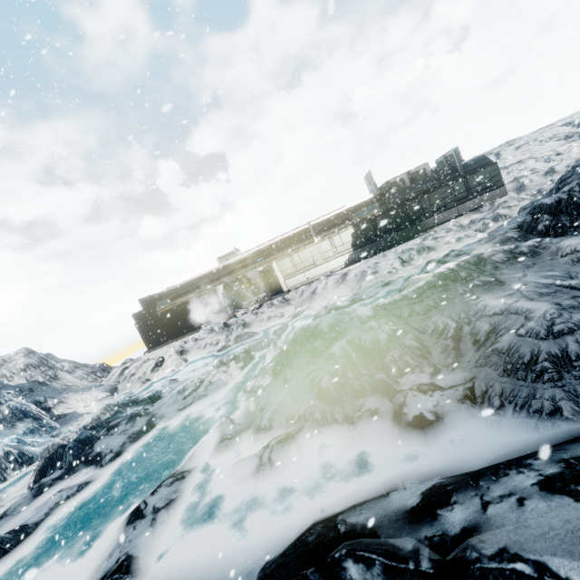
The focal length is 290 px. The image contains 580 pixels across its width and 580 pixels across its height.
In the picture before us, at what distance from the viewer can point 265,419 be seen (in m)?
7.70

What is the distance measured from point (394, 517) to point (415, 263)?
1656 centimetres

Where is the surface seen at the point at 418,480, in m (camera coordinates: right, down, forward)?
(1.95, 2.90, 4.41)

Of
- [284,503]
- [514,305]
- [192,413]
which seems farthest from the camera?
[192,413]

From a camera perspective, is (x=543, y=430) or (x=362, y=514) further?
(x=543, y=430)

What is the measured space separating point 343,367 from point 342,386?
468mm

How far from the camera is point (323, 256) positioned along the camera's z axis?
23750 mm

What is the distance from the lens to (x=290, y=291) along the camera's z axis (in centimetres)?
2452

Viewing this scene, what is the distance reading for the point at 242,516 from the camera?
217 inches

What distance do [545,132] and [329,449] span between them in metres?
53.1

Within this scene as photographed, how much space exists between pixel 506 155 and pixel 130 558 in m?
49.5

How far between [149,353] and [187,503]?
69.8 ft

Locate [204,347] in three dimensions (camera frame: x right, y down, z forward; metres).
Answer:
(-5.99, 4.03, 20.30)

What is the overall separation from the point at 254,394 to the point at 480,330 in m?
6.87

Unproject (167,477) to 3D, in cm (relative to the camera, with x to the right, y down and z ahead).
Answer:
(-335, 510, 790)

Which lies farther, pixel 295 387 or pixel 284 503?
pixel 295 387

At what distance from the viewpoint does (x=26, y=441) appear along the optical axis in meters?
14.6

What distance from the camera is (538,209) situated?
38.6ft

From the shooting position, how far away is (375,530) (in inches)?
135

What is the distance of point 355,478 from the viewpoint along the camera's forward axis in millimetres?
5195

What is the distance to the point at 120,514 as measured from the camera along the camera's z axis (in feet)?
23.5

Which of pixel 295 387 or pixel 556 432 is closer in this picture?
pixel 556 432

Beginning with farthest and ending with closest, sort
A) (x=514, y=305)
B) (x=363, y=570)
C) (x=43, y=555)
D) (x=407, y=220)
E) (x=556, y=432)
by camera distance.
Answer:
(x=407, y=220), (x=43, y=555), (x=514, y=305), (x=556, y=432), (x=363, y=570)
